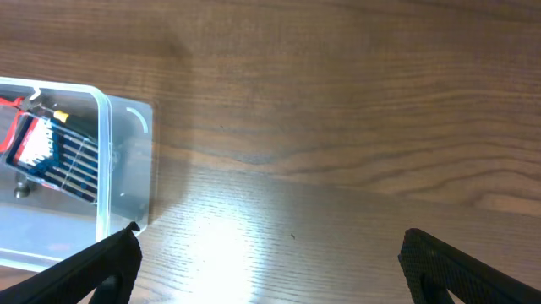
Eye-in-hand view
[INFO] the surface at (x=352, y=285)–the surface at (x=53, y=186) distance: 15.2 inches
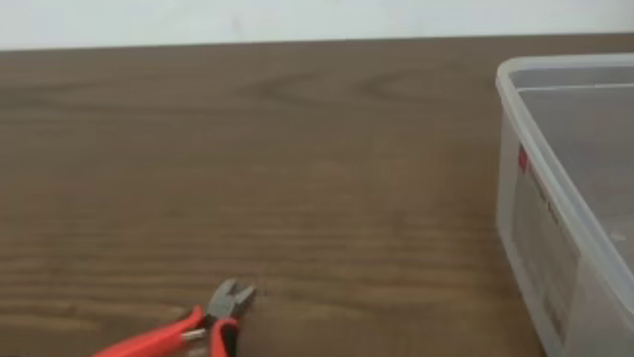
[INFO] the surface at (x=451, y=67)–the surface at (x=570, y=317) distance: 13.2 inches
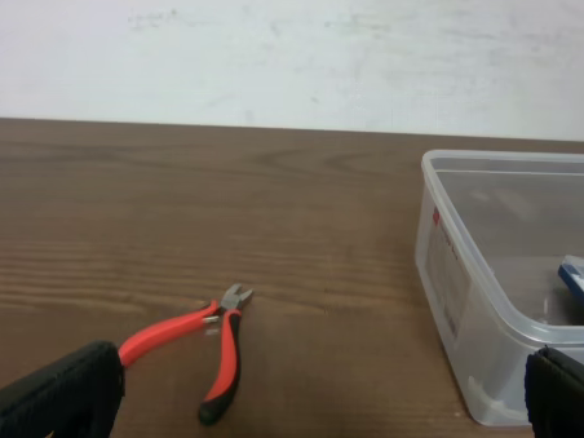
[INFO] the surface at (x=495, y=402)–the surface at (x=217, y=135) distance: 18.2 inches
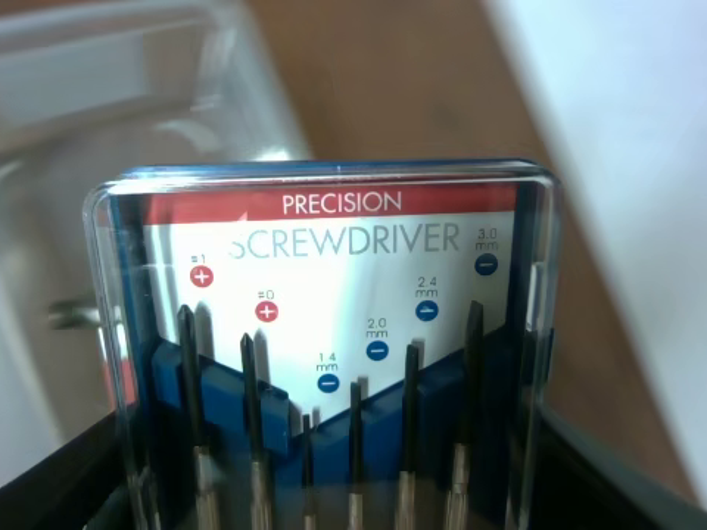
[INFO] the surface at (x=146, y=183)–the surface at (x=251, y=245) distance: 0.8 inches
